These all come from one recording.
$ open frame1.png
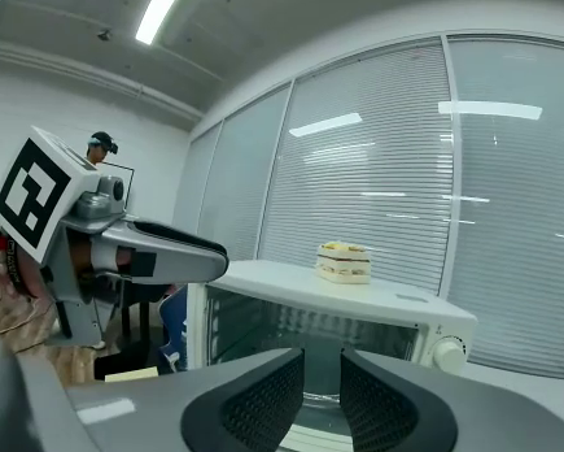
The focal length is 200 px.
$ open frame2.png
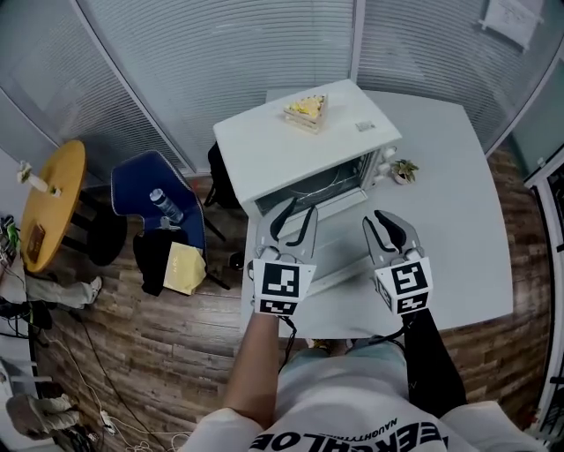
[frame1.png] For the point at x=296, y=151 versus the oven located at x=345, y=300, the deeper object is the point at x=296, y=151.
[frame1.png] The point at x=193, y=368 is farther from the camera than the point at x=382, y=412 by 0.223 m.
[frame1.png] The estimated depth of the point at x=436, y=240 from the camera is 0.588 m.
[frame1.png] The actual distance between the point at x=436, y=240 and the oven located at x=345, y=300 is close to 0.626 m.
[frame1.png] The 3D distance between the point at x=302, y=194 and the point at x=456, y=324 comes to 1.006 m.
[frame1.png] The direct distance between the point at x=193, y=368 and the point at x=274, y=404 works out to 0.296 m.
